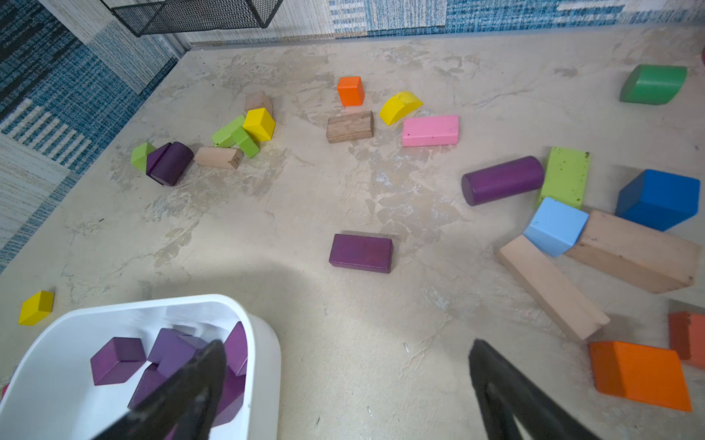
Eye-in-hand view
So how far away from us is the spot at pixel column 184, row 169 in this picture (mm)?
around 393 millimetres
depth of the loose purple bar at column 360, row 253
(Unit: mm)
around 240 millimetres
Determine whether the spot at pixel column 197, row 328 is positioned farther from the camera than the spot at pixel column 528, row 287.
yes
Of the two, the spot at pixel column 434, row 370 and the spot at pixel column 475, row 23, which is closest to the camera?
the spot at pixel column 434, row 370
Give the 3D distance separating the loose purple bar at column 360, row 253 and the spot at pixel column 162, row 205. (Unit: mm)
around 321 millimetres
Looking at this photo, is the spot at pixel column 265, row 286 or the spot at pixel column 162, row 205 farther from where the picture was taken?
the spot at pixel column 162, row 205
Can you measure the spot at pixel column 184, row 169 to the spot at pixel column 475, row 23 (mm)?
around 497 millimetres
